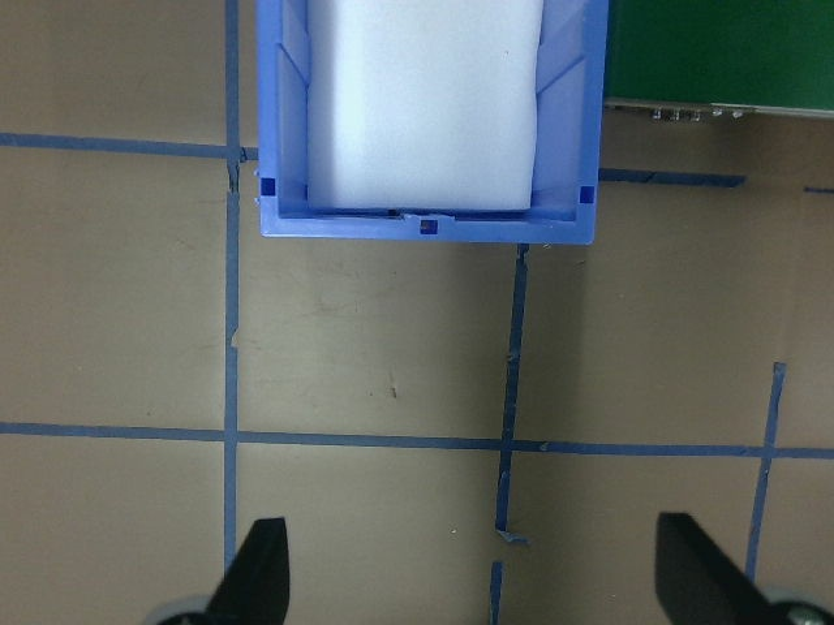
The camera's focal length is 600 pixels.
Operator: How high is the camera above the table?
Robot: It's 49.8 centimeters up.
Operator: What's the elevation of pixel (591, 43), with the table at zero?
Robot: It's 13.4 centimeters up.
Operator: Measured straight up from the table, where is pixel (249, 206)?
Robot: It's 0.0 centimeters up.
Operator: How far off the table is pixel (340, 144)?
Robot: It's 3.4 centimeters up.
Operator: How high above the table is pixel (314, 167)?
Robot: It's 3.4 centimeters up.
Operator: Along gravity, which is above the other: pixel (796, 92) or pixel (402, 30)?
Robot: It's pixel (796, 92).
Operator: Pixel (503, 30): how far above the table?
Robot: It's 3.1 centimeters up.
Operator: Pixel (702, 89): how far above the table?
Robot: It's 6.8 centimeters up.
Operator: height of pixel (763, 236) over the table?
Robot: Its height is 0.0 centimeters.
